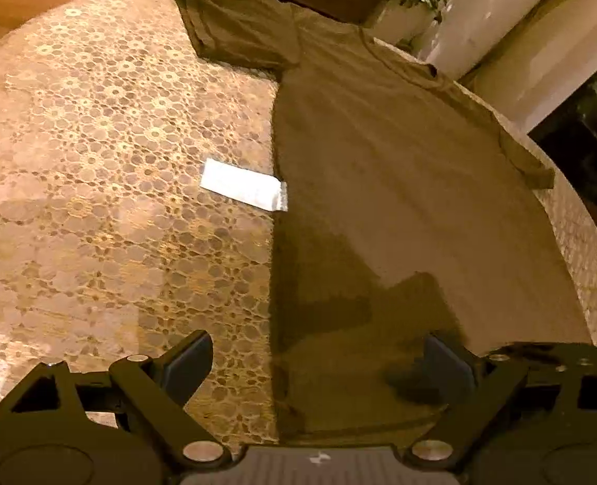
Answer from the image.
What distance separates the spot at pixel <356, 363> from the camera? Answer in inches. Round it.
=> 12 in.
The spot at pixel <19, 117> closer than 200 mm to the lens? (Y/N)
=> N.
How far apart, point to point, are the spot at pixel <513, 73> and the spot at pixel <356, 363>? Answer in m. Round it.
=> 2.04 m.
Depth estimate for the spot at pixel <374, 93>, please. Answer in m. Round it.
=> 0.56 m.
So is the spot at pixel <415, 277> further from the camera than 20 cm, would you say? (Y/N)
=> Y.
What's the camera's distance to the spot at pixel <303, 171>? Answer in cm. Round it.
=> 38 cm.
